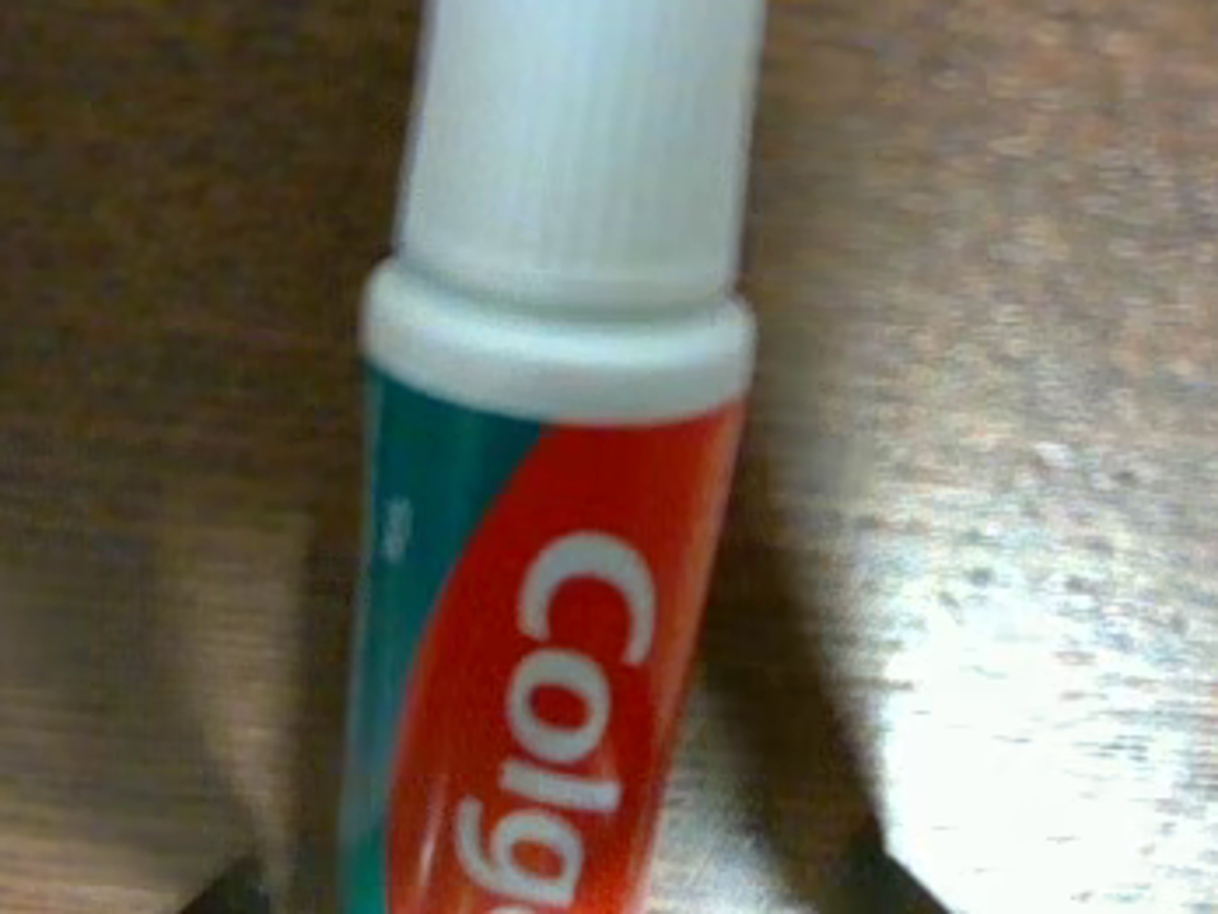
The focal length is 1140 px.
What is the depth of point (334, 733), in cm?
9.1
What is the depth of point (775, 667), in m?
0.087
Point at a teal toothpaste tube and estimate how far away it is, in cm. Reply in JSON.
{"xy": [558, 334], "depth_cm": 5.6}
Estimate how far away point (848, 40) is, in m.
0.069
